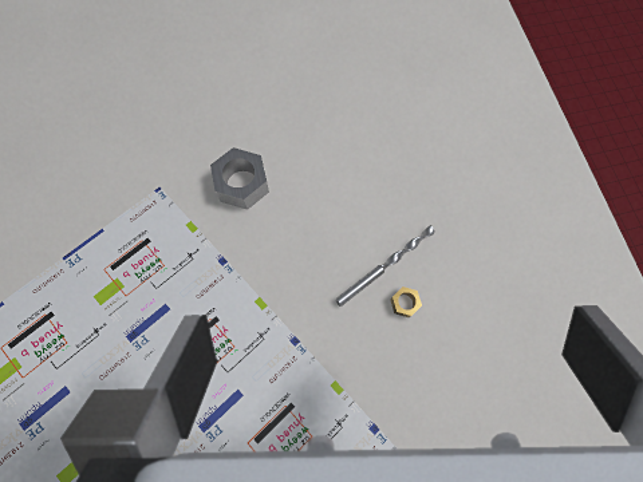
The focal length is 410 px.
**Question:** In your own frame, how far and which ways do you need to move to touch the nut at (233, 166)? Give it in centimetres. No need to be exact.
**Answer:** 9 left / 0 up / 16 forward

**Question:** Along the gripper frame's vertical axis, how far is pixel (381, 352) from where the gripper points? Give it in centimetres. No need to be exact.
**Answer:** 9 down

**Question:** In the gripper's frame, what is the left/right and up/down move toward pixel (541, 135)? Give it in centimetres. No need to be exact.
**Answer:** 13 right / 1 up

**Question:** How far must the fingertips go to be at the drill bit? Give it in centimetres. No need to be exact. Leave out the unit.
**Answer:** 13

